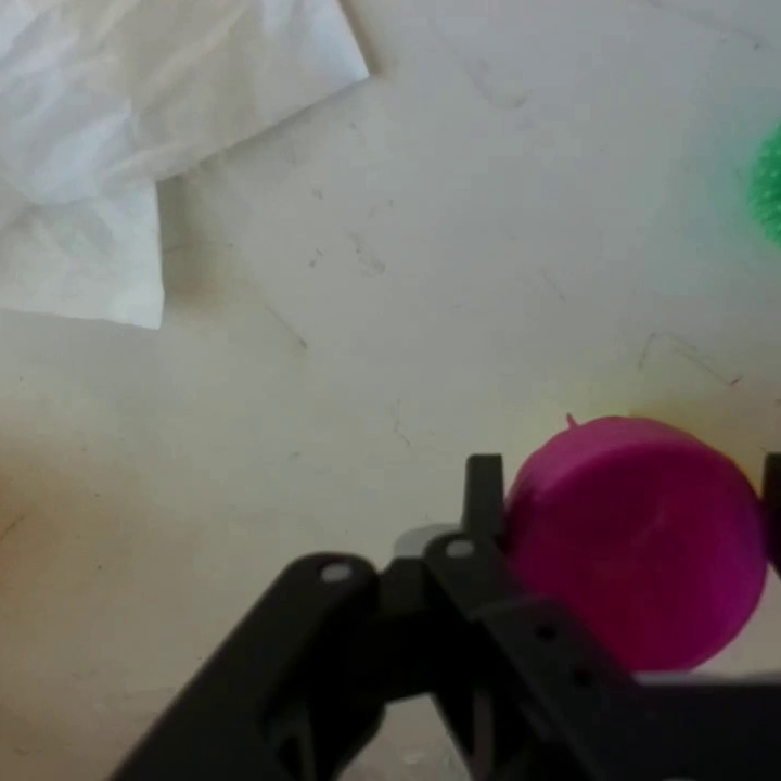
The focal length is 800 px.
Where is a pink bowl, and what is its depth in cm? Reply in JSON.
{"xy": [640, 552], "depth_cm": 18.6}
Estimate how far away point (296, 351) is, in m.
0.221
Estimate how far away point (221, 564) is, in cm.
24.6
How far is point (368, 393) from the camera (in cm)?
22.8
